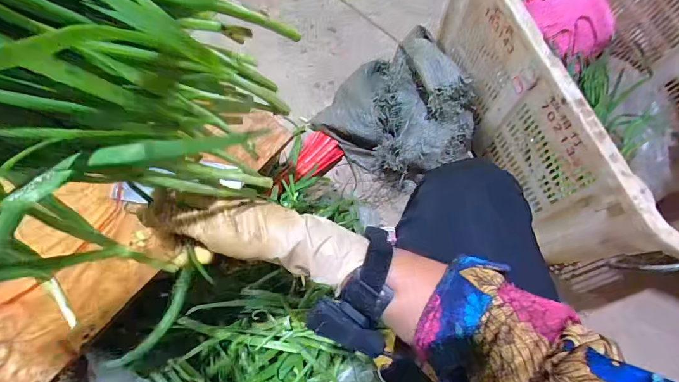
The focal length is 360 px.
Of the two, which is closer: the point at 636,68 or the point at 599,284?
the point at 636,68

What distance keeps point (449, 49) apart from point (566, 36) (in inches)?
9.83

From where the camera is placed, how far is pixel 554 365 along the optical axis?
8.89 inches

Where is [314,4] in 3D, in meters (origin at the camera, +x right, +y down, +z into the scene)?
(-0.075, -0.551, 1.064)

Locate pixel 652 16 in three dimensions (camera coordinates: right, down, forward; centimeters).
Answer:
(77.8, -43.3, 89.6)

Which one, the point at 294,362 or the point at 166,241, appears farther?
the point at 294,362

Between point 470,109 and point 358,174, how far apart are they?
30.1cm

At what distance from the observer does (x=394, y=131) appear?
81.9 centimetres

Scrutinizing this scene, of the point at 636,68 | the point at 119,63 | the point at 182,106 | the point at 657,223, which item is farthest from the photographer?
the point at 636,68

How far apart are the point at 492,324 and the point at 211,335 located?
45.7 cm

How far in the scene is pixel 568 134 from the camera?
56.6 cm

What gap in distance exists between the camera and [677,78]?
0.88m

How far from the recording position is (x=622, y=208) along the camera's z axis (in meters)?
0.49

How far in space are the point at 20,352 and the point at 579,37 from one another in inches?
47.61

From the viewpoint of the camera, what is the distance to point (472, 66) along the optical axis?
77.5 centimetres

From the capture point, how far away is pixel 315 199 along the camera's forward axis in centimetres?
70.4

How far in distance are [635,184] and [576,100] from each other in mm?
137

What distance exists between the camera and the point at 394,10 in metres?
1.08

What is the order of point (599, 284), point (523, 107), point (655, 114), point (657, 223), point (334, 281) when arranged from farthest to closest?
point (599, 284), point (655, 114), point (523, 107), point (657, 223), point (334, 281)

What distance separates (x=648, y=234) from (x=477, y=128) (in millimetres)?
425

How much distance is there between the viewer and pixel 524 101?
650 millimetres

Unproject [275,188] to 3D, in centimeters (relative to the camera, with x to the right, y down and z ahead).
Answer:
(-12.9, -0.5, 72.2)

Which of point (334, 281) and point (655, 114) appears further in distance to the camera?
point (655, 114)
